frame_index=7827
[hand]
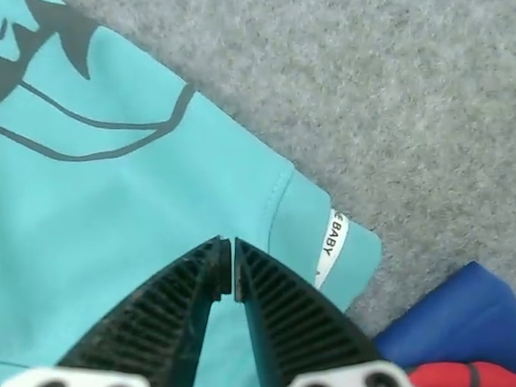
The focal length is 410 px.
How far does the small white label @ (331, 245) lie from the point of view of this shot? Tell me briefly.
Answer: The camera is 16.2 centimetres from the small white label @ (331, 245).
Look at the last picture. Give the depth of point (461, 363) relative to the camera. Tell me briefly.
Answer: Its depth is about 17.1 centimetres.
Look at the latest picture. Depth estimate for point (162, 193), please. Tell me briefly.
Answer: About 15.8 centimetres.
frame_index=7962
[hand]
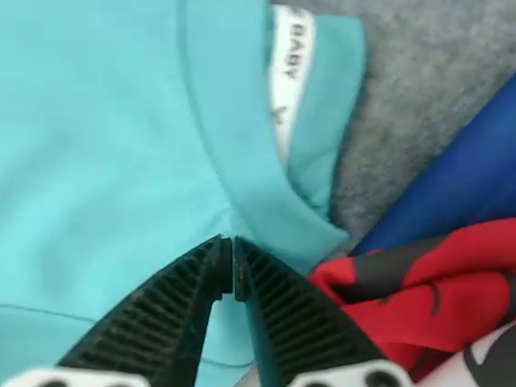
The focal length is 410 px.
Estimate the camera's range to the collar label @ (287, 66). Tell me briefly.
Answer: Close to 11.4 centimetres.
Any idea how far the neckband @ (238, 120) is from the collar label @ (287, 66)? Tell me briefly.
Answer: Around 2.0 centimetres.
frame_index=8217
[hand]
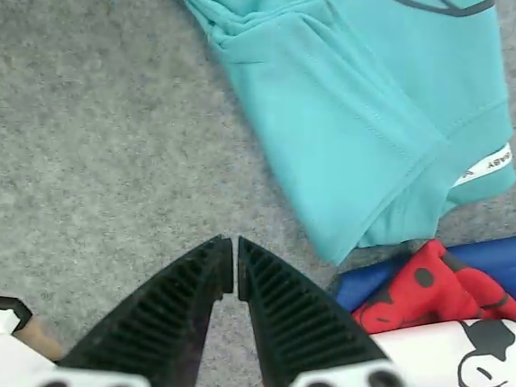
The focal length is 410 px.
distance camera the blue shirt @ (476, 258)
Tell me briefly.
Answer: Its depth is about 24.6 centimetres.
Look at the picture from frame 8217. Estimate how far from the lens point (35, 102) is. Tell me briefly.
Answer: I'd estimate 20.5 centimetres.
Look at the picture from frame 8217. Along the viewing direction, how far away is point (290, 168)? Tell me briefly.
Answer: 22.3 centimetres or so.
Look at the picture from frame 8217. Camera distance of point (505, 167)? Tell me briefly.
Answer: Estimated at 23.2 centimetres.
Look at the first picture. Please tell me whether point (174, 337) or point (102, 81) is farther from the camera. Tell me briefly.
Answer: It would be point (102, 81).
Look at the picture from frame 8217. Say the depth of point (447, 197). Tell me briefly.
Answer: About 24.0 centimetres.
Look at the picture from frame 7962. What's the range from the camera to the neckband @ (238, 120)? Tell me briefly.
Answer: The camera is 11.9 centimetres from the neckband @ (238, 120).
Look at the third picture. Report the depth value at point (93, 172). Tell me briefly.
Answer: About 22.0 centimetres.
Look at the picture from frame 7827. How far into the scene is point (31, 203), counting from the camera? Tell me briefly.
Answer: It's 15.6 centimetres away.
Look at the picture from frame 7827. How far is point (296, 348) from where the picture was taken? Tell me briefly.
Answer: The camera is 8.9 centimetres from point (296, 348).
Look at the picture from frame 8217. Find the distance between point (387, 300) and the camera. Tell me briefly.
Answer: Around 23.0 centimetres.
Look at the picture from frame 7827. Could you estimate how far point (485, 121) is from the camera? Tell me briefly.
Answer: Close to 17.7 centimetres.
